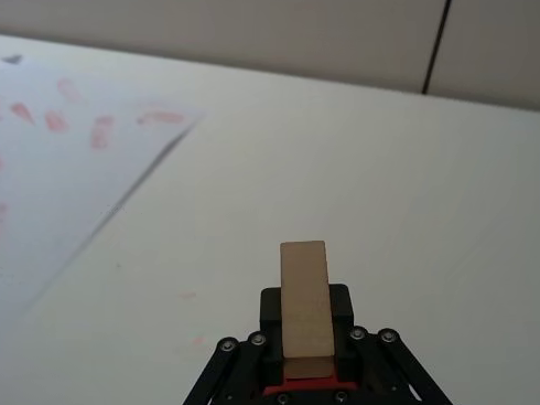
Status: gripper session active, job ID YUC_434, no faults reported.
Operator: How long is the object at x=304, y=294 physically (mm)? Tell me briefly.
Robot: Maybe 48 mm.
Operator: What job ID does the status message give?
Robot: YUC_434
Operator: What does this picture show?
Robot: A black gripper holds a light wooden block over a white surface, with a white sheet bearing reddish marks off to the left.
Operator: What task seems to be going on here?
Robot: Picking up or moving a block
Operator: Please work out how wide the object at x=304, y=294 is. Report lengths in mm. Tell me briefly.
Robot: 17 mm wide.
